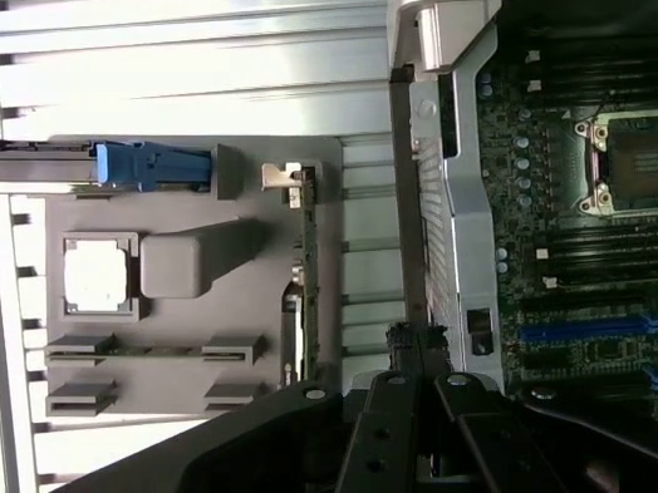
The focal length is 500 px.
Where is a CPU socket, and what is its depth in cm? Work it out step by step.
Pixel: (646, 161)
Opposite edges: (640, 111), (646, 213)
Apparent span = sqrt((646 - 640)^2 + (213 - 111)^2) = 102 px
True span: about 7.3 cm
Depth = focal length * true span / apparent span = 500 * 7.3 / 102 = 35.8 cm
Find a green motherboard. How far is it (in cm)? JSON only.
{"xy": [643, 267], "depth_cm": 35.4}
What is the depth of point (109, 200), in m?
0.363
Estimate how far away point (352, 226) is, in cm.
37.3
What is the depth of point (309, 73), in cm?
36.9
